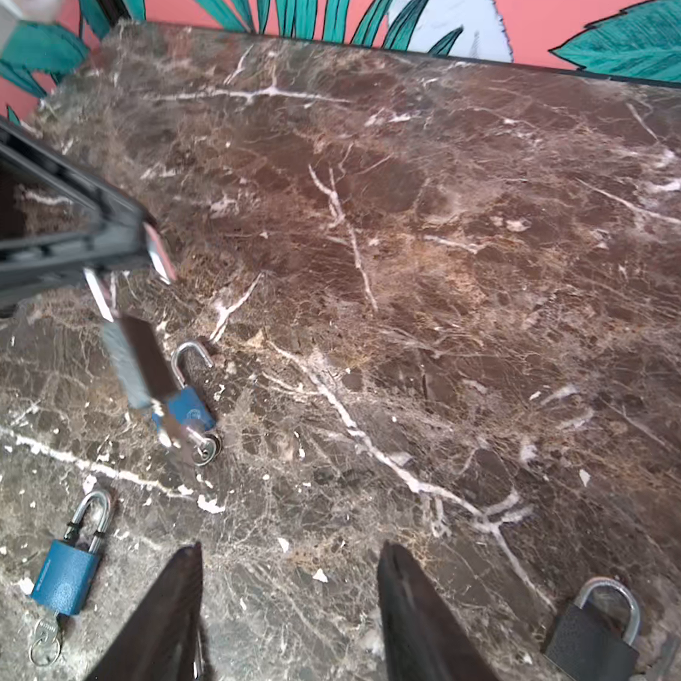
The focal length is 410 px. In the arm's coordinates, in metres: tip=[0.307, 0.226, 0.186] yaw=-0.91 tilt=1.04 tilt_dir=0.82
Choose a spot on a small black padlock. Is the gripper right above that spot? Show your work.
Small black padlock: pixel (141, 361)
Going straight down, the gripper lands at: (358, 587)
Offset right in the image ≈ -0.043 m
Offset up in the image ≈ 0.052 m
Image right, in the arm's axes = (cos(yaw), sin(yaw)) = (cos(-0.91), sin(-0.91)) = (0.614, -0.790)
Image up, in the arm's axes = (-sin(yaw), cos(yaw)) = (0.790, 0.614)
Move = offset right × image right + offset up × image up = -0.043 × (0.614, -0.790) + 0.052 × (0.790, 0.614) = (0.015, 0.066) m
New position = tip + move = (0.307, 0.226) + (0.015, 0.066) = (0.322, 0.292) m
Length of the move = √(0.015² + 0.066²) = 0.068 m
Lined up (within 0.02 m)? 0.068 ≥ 0.02, so no
